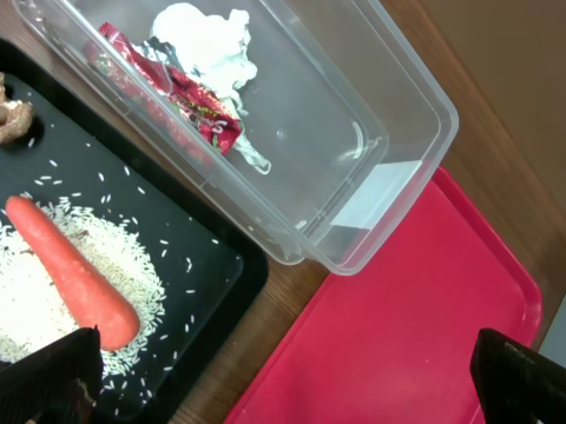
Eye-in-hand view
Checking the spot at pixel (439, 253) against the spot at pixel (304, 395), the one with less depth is the spot at pixel (304, 395).
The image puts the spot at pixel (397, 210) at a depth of 29.9 centimeters.
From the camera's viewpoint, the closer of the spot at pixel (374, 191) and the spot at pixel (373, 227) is the spot at pixel (373, 227).
